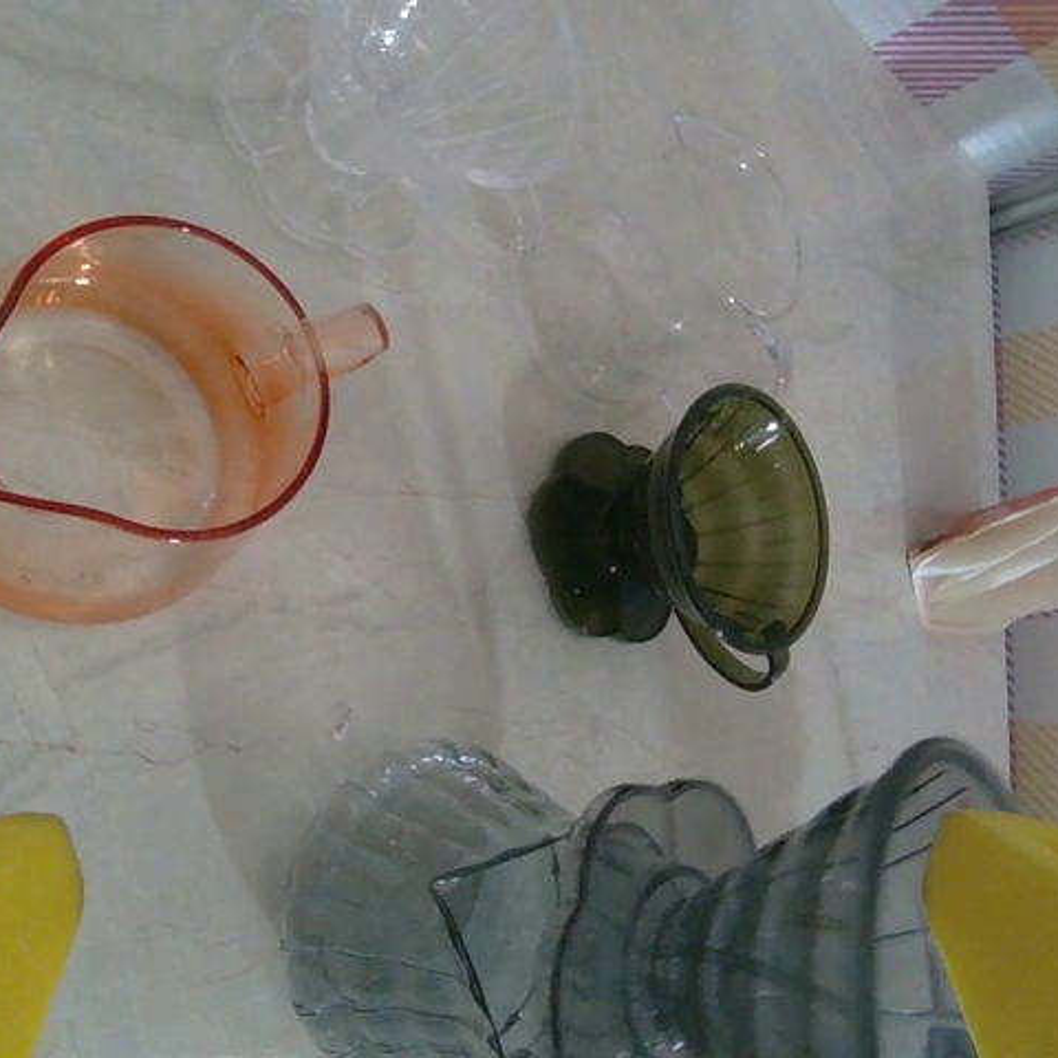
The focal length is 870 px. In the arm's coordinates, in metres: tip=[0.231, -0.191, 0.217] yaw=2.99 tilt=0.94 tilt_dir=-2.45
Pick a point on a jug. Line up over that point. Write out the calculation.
Jug: at (102, 408)
Going straight down, the gripper lands at: (18, 765)
Offset right in the image ≈ 0.014 m
Offset up in the image ≈ 0.105 m
Image right, in the arm's axes = (cos(yaw), sin(yaw)) = (cos(2.99), sin(2.99)) = (-0.989, 0.151)
Image up, in the arm's axes = (-sin(yaw), cos(yaw)) = (-0.151, -0.989)
Move = offset right × image right + offset up × image up = 0.014 × (-0.989, 0.151) + 0.105 × (-0.151, -0.989) = (-0.030, -0.102) m
Target = tip + move = (0.231, -0.191) + (-0.030, -0.102) = (0.201, -0.293) m
Length of the move = √((-0.030)² + (-0.102)²) = 0.106 m
Lined up before moving (within 0.02 m)? 0.106 ≥ 0.02, so no
